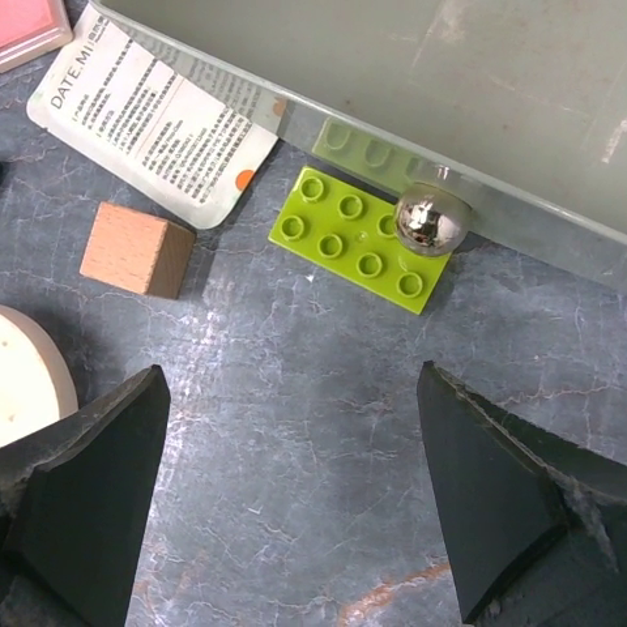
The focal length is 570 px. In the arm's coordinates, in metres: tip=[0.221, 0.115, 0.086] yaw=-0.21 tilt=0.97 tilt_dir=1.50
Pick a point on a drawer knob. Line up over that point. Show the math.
Drawer knob: at (433, 218)
Going straight down, the gripper lands at: (333, 370)
Error right in the image ≈ 0.038 m
Error up in the image ≈ 0.046 m
Image right, in the arm's axes = (cos(yaw), sin(yaw)) = (cos(-0.21), sin(-0.21)) = (0.978, -0.208)
Image up, in the arm's axes = (-sin(yaw), cos(yaw)) = (0.208, 0.978)
Move = error right × image right + error up × image up = 0.038 × (0.978, -0.208) + 0.046 × (0.208, 0.978) = (0.047, 0.037) m
Target = tip + move = (0.221, 0.115) + (0.047, 0.037) = (0.268, 0.152) m
Length of the move = √(0.047² + 0.037²) = 0.060 m
Lined up already (within 0.02 m)? 0.060 ≥ 0.02, so no
